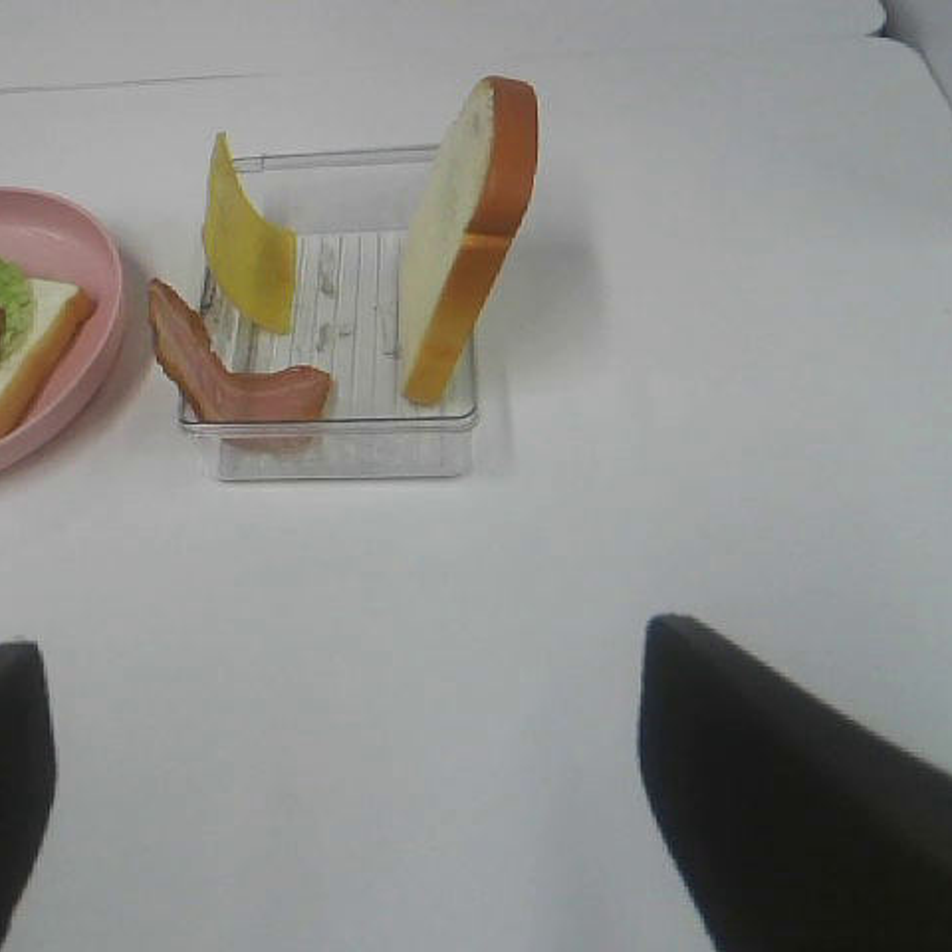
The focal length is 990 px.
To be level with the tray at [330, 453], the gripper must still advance 31.4 cm.
